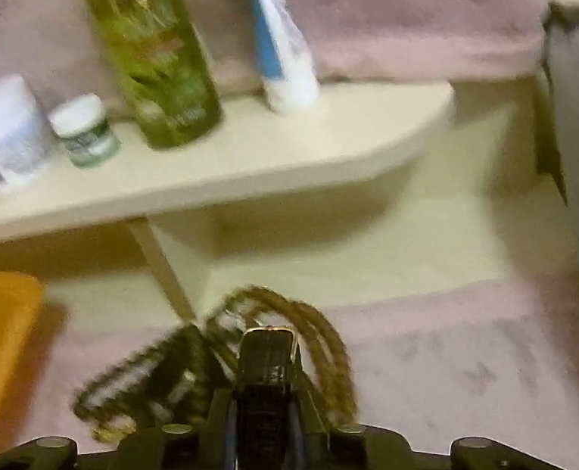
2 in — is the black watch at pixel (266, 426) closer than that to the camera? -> no
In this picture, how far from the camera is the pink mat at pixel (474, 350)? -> about 10.5 in
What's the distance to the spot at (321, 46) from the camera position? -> about 11.8 in
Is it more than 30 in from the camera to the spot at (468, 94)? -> no
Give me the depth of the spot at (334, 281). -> about 13.3 in
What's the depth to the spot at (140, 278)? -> about 15.2 in
